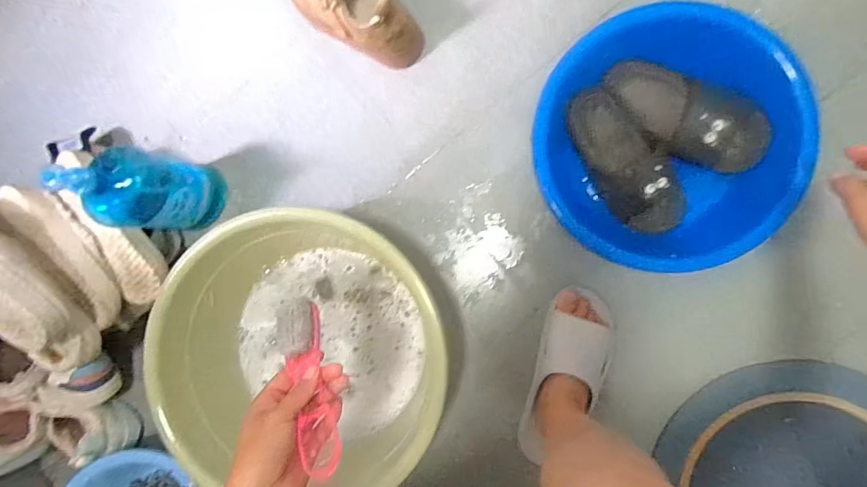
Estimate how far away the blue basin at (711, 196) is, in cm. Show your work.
Edges: (531, 137), (821, 137)
Physical span: about 40.4 cm
Apparent span = 821 - 531 = 290 px
Focal length: about 450 px
Depth = focal length * physical span / apparent span = 450 * 40.4 / 290 = 62.7 cm
